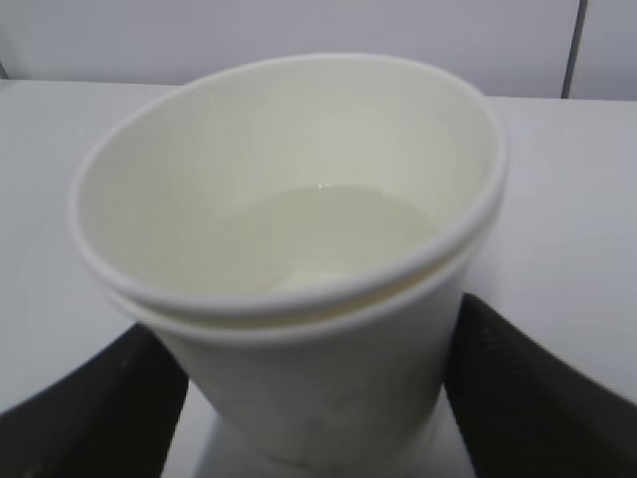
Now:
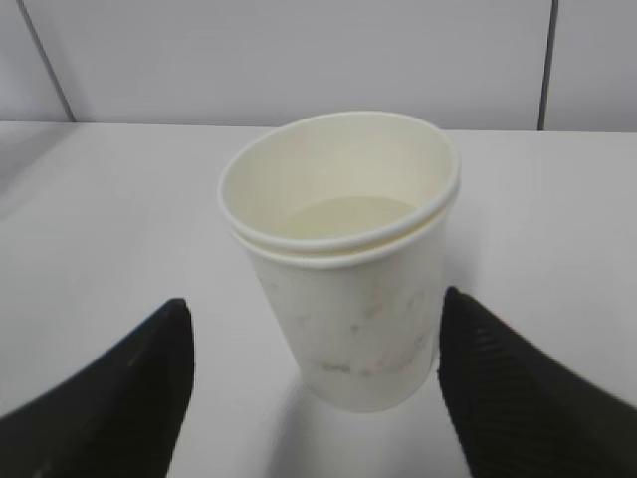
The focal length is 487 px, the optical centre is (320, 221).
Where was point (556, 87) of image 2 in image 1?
[589, 43]
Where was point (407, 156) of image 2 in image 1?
[411, 129]
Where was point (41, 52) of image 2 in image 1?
out of view
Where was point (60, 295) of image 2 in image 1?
out of view
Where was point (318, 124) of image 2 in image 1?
[274, 76]
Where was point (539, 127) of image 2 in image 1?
[564, 95]
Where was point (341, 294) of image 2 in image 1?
[296, 379]
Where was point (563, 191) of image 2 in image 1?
[601, 176]
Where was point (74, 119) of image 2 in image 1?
[6, 76]
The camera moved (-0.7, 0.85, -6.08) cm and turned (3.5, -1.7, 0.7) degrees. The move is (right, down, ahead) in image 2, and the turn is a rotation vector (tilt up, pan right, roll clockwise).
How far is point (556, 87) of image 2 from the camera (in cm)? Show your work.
Same point in image 1: (589, 43)
Lens distortion: small
With the camera's turn undone = (589, 43) rotated by (-3.5, 1.7, -0.7) degrees = (600, 70)
Shift in x = 600 − 556 = 44 px
Pixels from centre = 600 − 320 = 280 px
Depth = (focal length × move right − pixels from centre × move ahead) ÷ shift = (487 × (-0.7) − 280 × (-6.08)) ÷ 44 = (-340.9 − (-1702.4)) ÷ 44 = 1361.5 ÷ 44 = 30.9 cm
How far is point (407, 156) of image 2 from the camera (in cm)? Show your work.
Same point in image 1: (411, 129)
Lens distortion: small
With the camera's turn undone = (411, 129) rotated by (-3.5, 1.7, -0.7) degrees = (424, 158)
Shift in x = 424 − 407 = 17 px
Pixels from centre = 424 − 320 = 104 px
Depth = (focal length × move right − pixels from centre × move ahead) ÷ shift = (487 × (-0.7) − 104 × (-6.08)) ÷ 17 = (-340.9 − (-632.32)) ÷ 17 = 291.42 ÷ 17 = 17.1 cm
